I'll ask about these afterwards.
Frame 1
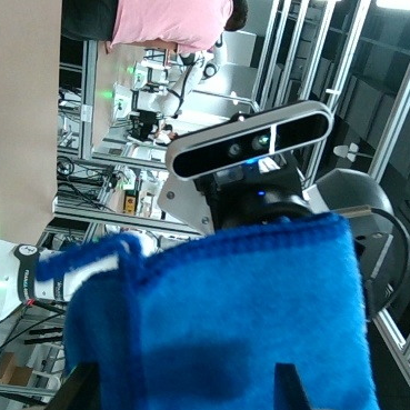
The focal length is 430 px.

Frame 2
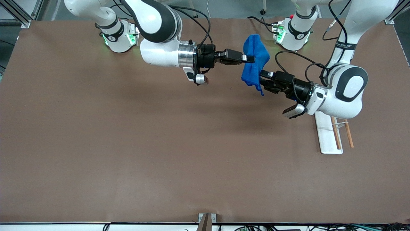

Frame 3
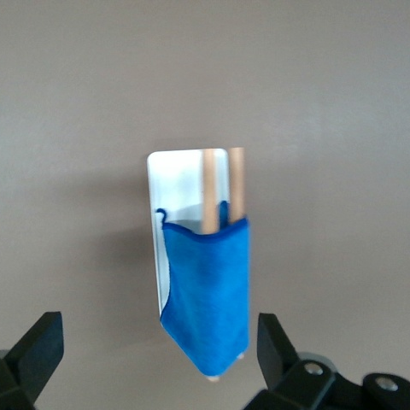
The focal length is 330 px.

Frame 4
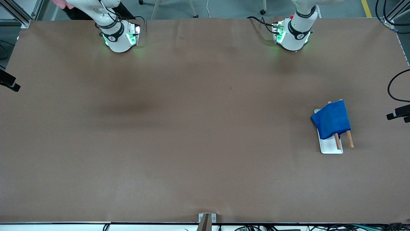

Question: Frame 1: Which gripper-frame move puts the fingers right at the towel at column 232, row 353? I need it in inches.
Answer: 0.7 inches right; 0.6 inches up; 0.1 inches forward

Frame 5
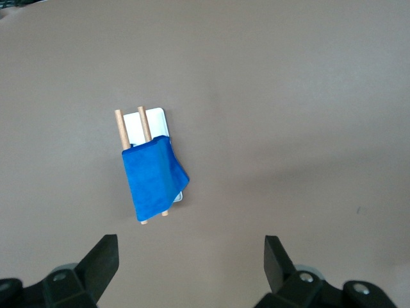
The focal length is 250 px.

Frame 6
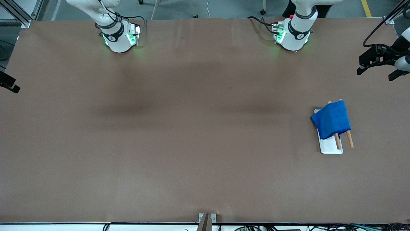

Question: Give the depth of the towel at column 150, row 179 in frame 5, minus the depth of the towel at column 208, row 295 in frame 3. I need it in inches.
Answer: 7.1 inches

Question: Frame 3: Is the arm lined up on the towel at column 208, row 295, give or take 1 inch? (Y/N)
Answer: N

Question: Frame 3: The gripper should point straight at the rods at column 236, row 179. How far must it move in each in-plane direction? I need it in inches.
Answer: 2.8 inches right; 3.0 inches up

